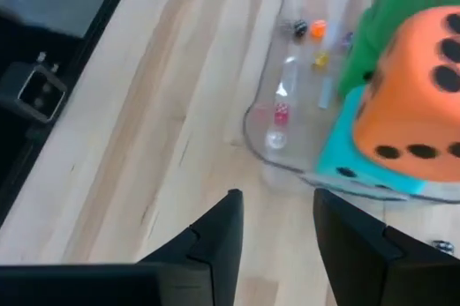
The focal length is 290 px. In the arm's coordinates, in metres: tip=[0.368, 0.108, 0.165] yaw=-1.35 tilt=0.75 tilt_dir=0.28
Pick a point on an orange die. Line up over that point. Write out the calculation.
Orange die: pixel (443, 88)
Spot straight below the gripper: (277, 249)
Offset right in the image ≈ 0.080 m
Offset up in the image ≈ 0.061 m
Image right, in the arm's axes = (cos(yaw), sin(yaw)) = (cos(-1.35), sin(-1.35)) = (0.219, -0.976)
Image up, in the arm's axes = (-sin(yaw), cos(yaw)) = (0.976, 0.219)
Move = offset right × image right + offset up × image up = 0.080 × (0.219, -0.976) + 0.061 × (0.976, 0.219) = (0.077, -0.065) m
New position = tip + move = (0.368, 0.108) + (0.077, -0.065) = (0.445, 0.043) m
Length of the move = √(0.077² + (-0.065)²) = 0.101 m
Lined up to begin with (within 0.02 m)? 0.101 ≥ 0.02, so no
